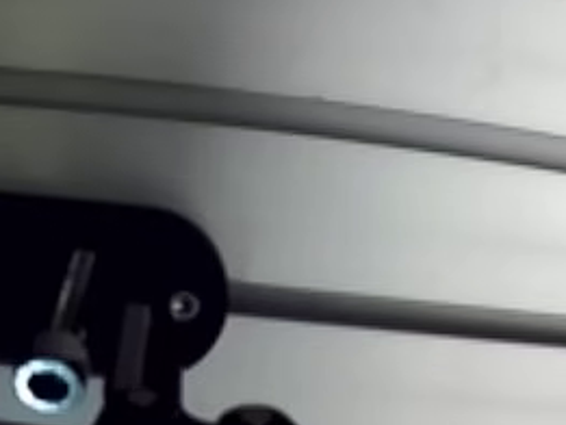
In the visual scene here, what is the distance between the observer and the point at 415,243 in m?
0.221

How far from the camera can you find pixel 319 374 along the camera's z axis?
8.97 inches

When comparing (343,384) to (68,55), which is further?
(343,384)

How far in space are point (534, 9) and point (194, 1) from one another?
0.089 meters

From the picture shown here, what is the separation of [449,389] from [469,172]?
63 mm

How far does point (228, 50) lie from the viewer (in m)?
0.206

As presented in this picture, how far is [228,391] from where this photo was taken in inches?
8.92

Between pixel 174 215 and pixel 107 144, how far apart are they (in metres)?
0.025

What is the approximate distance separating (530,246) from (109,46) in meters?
0.124

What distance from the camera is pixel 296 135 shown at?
0.212 m

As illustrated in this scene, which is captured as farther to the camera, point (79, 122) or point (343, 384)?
point (343, 384)

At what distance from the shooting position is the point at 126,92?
0.212 meters

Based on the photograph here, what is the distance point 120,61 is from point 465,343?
12.1 cm

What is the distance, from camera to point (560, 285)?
0.744ft

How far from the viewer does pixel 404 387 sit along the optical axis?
23.1 centimetres

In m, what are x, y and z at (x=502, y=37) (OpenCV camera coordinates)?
(0.058, -0.046, 0.210)

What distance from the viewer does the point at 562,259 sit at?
0.738 feet

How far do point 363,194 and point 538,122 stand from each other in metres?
0.052

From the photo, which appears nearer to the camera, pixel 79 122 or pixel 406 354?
pixel 79 122

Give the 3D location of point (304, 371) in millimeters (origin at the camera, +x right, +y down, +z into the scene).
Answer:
(6, 44, 228)

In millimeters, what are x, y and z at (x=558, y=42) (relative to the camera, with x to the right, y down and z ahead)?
(74, -46, 211)
